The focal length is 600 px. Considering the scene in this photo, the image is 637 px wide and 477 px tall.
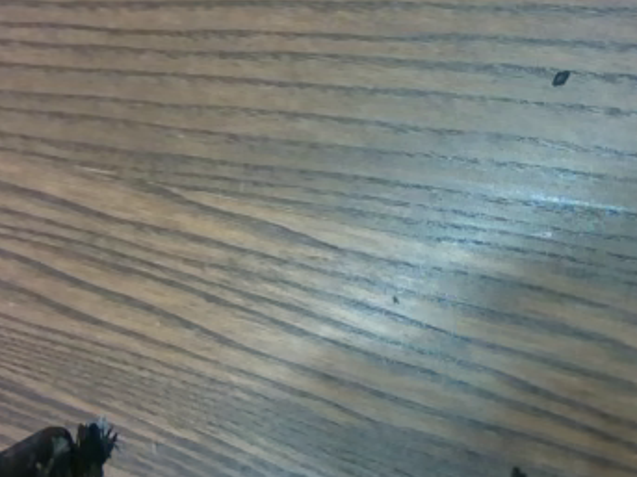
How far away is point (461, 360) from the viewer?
162 mm

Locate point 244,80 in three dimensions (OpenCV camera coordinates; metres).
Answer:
(-0.022, -0.048, 0.188)

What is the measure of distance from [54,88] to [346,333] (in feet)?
0.417

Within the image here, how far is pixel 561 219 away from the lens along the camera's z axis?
156mm

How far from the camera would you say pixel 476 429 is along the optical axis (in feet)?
0.522

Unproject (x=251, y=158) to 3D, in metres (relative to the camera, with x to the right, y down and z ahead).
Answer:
(-0.019, -0.024, 0.186)

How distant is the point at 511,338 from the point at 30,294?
153 mm

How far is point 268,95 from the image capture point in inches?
7.30

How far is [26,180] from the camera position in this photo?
0.690 feet

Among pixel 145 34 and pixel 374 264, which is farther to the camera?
pixel 145 34

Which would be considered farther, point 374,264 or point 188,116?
point 188,116

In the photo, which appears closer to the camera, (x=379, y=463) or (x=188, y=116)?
(x=379, y=463)

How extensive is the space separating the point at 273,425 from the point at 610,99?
13.2 centimetres

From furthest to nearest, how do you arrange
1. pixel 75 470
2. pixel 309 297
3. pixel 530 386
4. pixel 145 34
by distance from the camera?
pixel 145 34 → pixel 309 297 → pixel 530 386 → pixel 75 470

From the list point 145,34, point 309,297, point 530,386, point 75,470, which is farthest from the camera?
point 145,34

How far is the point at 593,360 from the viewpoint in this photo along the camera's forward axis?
151mm

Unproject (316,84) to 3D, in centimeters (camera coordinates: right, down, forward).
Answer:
(0.0, -4.6, 18.1)

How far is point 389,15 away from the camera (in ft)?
0.575

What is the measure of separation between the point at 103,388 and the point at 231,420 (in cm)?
4.4

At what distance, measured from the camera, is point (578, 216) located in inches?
6.08

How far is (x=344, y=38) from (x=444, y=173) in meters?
0.051

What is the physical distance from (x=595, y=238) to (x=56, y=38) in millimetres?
183

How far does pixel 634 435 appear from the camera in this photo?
146 mm
